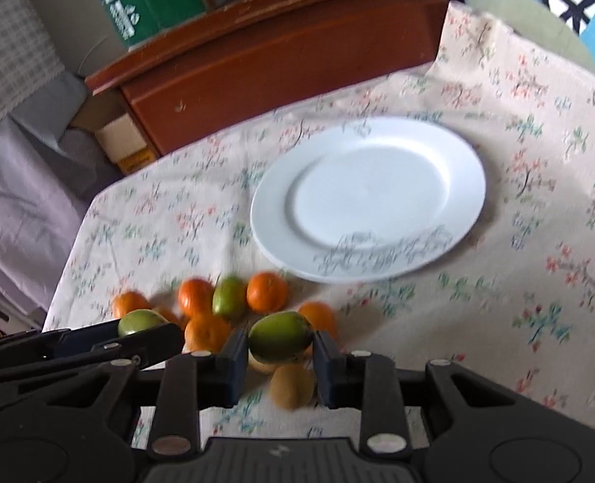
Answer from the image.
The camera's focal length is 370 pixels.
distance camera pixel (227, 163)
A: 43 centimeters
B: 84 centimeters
A
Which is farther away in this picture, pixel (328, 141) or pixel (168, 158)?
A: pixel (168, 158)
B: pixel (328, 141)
A
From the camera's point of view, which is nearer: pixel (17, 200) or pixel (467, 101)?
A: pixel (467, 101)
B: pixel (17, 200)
A
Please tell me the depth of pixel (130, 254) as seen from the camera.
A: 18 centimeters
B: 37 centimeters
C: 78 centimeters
B
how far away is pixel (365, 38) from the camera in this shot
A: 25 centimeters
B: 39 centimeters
B
